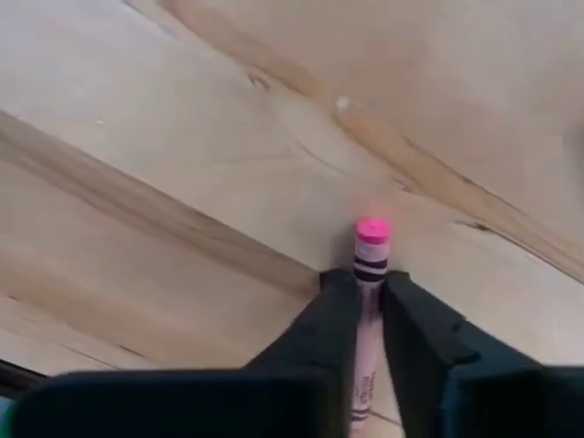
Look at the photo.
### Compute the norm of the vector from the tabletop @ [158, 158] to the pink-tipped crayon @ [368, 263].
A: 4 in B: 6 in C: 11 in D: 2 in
D

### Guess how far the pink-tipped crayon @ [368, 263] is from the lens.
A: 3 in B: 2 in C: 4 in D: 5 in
C

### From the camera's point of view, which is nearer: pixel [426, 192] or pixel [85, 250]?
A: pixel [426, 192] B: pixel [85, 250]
A

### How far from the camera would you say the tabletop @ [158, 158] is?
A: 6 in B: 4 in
B

